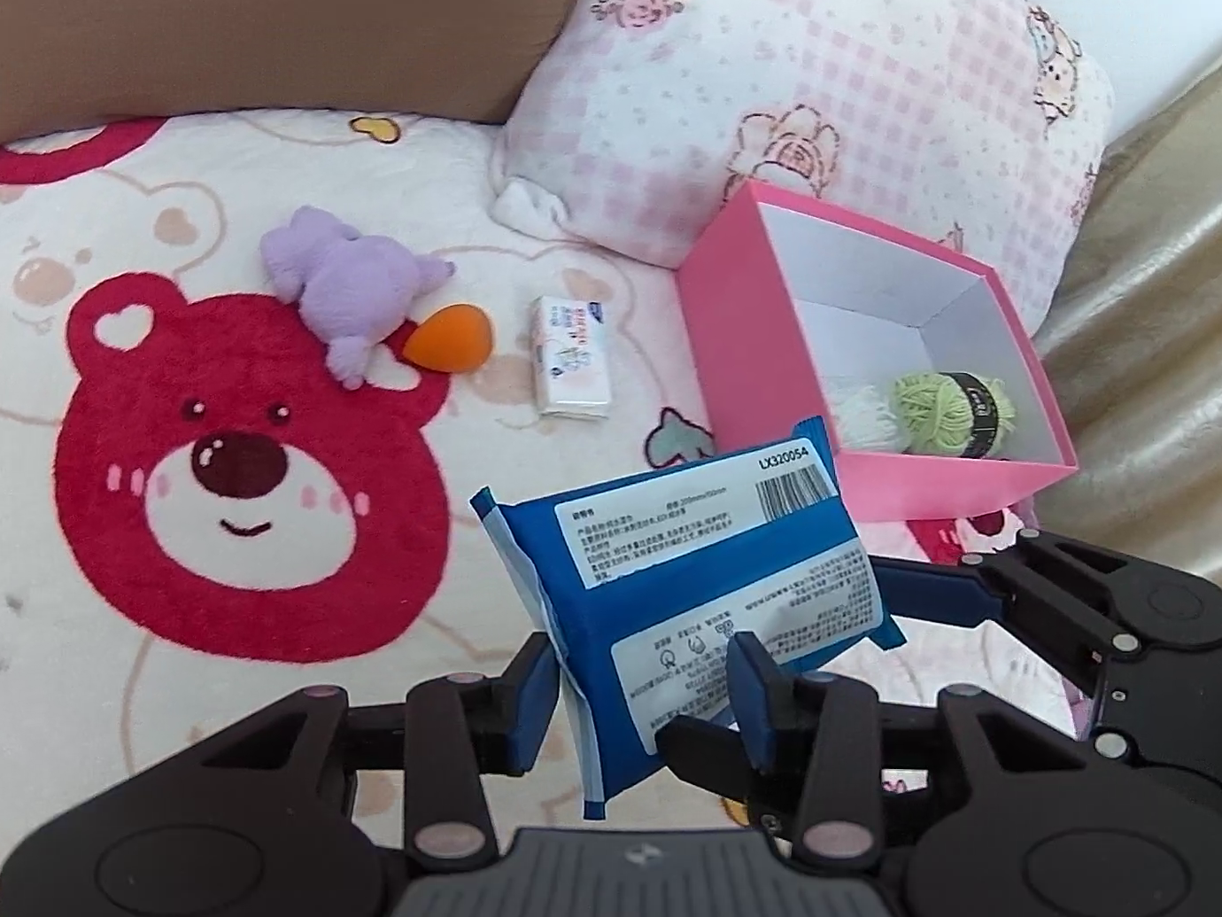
The estimated depth of the orange toy at (x=454, y=338) from the camera is thirty-six centimetres.
From the lens, the purple plush at (x=356, y=285) is about thirty-three centimetres away.
Checking the pink checked pillow at (x=897, y=85) against the pink box at (x=759, y=269), the one with less depth is the pink box.
From the image, the width of the small white packet at (x=568, y=338) is estimated at five centimetres.
